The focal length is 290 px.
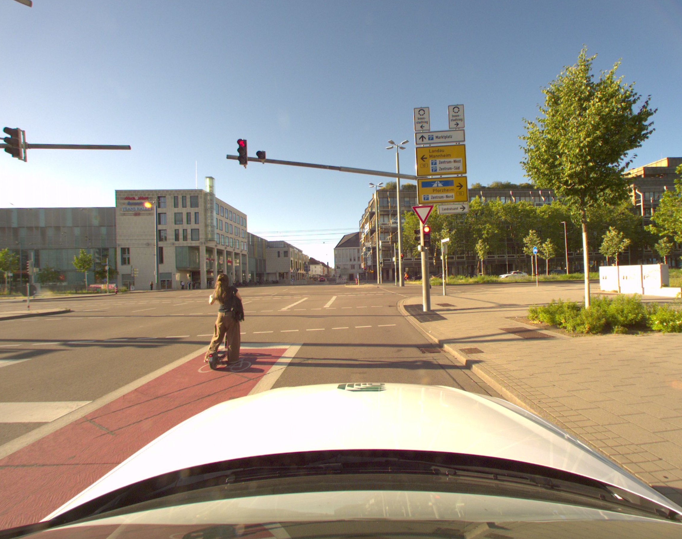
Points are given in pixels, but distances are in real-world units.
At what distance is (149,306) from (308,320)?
11677 mm

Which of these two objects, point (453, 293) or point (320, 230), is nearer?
point (453, 293)

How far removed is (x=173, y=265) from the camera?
208 feet

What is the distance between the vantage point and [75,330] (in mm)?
9013

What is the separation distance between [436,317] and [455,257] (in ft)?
201

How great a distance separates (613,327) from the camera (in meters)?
5.67

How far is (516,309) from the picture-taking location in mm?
9739

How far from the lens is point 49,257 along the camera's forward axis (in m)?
63.0

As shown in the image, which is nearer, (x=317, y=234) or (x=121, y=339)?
(x=121, y=339)

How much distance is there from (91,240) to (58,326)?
68433 mm

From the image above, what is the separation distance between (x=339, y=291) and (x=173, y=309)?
13.4 metres

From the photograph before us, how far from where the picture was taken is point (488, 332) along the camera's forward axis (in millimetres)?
6657

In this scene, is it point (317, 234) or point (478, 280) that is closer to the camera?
point (478, 280)

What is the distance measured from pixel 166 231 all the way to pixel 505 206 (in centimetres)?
6975

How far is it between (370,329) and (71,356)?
627 cm

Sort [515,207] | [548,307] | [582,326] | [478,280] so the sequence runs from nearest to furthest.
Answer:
[582,326] → [548,307] → [478,280] → [515,207]

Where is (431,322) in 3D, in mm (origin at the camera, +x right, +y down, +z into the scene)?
(2715, 1564, 8457)

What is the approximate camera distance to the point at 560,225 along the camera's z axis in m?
57.1

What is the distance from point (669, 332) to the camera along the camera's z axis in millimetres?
5365

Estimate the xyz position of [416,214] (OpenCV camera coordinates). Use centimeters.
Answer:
(298, -210, 1117)

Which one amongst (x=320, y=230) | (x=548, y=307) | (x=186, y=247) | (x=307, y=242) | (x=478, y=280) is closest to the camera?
(x=548, y=307)

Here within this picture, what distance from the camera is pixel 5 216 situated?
63081 mm

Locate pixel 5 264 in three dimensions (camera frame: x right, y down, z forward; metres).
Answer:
(-45.15, -0.67, 42.15)
